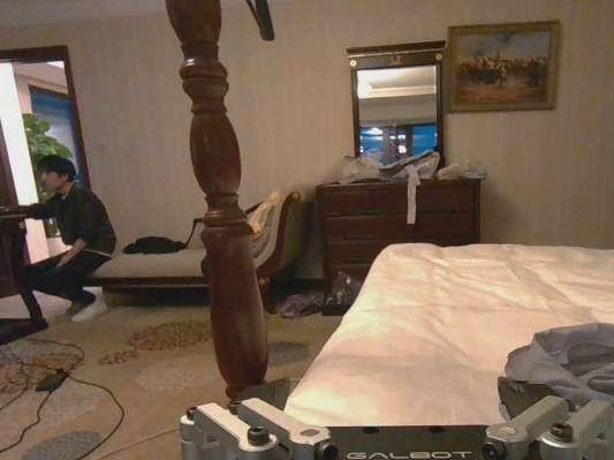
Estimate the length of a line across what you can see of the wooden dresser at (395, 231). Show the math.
Real span ≈ 115.8 cm
Endpoints: (321, 237), (478, 225)
Span in pixels = √((478 - 321)² + (237 - 225)²) = 157 px
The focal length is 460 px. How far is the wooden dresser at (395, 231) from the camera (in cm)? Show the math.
Distance = focal length × real span / span in pixels = 460 × 115.8 / 157 = 339.3 cm
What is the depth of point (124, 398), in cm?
203.6
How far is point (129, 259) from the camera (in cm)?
342.4
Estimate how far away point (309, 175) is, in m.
3.833
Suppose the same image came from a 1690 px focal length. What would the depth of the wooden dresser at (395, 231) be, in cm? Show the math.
Distance = focal length × real span / span in pixels = 1690 × 115.8 / 157 = 1246.5 cm
